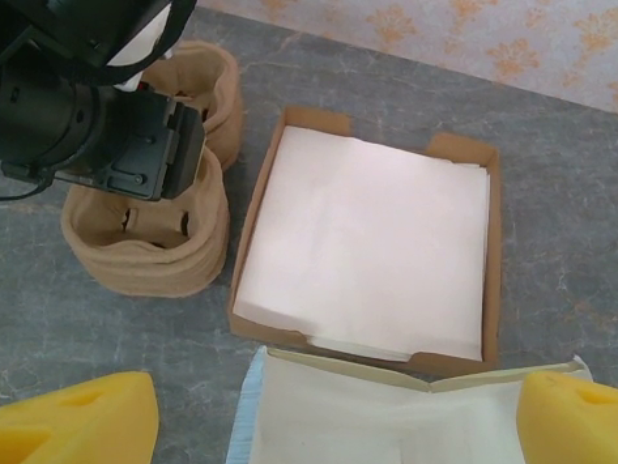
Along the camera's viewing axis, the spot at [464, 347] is 0.407 m out.
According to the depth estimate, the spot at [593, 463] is 0.069 m from the camera.
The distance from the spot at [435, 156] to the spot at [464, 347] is 0.188 m.
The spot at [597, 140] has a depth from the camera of 0.557 m.
